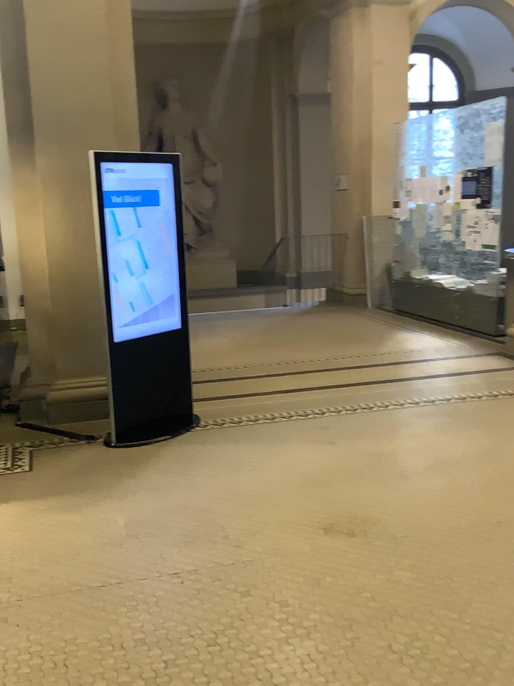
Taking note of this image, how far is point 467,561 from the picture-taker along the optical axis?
3.16 m

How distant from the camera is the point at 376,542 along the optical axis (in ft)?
11.0

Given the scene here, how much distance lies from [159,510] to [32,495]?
0.73 m

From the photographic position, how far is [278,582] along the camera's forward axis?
10.0 ft

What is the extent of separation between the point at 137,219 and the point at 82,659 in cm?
297

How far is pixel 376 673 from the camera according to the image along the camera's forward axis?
8.02 feet

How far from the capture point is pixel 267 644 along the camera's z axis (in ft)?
8.61

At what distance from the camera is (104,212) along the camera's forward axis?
458 cm

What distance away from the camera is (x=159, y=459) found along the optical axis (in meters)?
4.54

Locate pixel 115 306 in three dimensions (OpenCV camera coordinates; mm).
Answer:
(-878, -224, 4741)

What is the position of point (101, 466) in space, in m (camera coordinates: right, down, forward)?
(-0.91, 0.72, 4.43)

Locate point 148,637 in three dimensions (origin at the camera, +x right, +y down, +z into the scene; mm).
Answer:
(-382, 1031, 2685)

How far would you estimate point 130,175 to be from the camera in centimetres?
479

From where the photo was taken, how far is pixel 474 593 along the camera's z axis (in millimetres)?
2906
